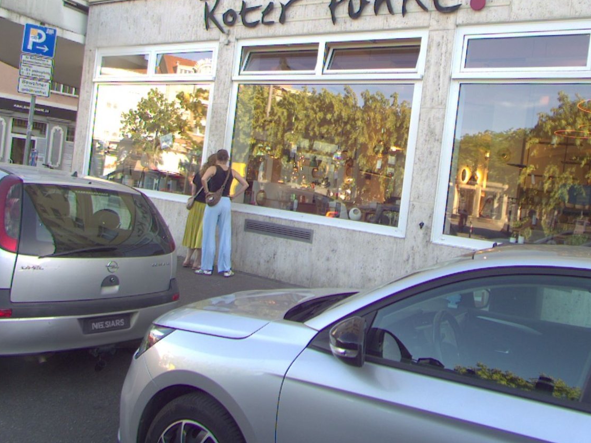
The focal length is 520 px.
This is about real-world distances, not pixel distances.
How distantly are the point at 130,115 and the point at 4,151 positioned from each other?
17540mm

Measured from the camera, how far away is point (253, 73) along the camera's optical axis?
319 inches

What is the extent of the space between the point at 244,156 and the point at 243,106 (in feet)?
2.60

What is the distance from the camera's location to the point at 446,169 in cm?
627

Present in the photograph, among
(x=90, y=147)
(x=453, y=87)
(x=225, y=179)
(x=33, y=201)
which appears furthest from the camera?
(x=90, y=147)

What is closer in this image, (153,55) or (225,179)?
(225,179)

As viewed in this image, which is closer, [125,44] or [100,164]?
[125,44]

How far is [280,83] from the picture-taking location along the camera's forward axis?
7.74 meters

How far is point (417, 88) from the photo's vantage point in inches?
254

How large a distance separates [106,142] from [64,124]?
18.4 metres

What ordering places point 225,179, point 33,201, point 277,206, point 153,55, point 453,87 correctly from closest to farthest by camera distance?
point 33,201 < point 453,87 < point 225,179 < point 277,206 < point 153,55

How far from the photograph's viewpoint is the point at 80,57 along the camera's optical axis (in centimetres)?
1165

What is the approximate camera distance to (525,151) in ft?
35.8

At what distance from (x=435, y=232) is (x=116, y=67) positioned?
7548mm

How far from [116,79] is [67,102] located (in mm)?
18801

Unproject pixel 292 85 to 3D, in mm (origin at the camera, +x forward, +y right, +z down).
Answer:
(7652, -31, -1946)

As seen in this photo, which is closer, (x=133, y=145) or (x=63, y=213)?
(x=63, y=213)

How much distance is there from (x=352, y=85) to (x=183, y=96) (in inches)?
369

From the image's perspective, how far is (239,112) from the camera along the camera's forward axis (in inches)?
330

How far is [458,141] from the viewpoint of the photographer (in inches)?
256

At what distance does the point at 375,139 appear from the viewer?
12.3 meters

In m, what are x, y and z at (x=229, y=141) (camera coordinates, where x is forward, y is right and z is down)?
(8.33, -1.04, -1.22)

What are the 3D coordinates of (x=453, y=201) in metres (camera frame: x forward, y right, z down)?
(6.26, 1.95, -0.24)
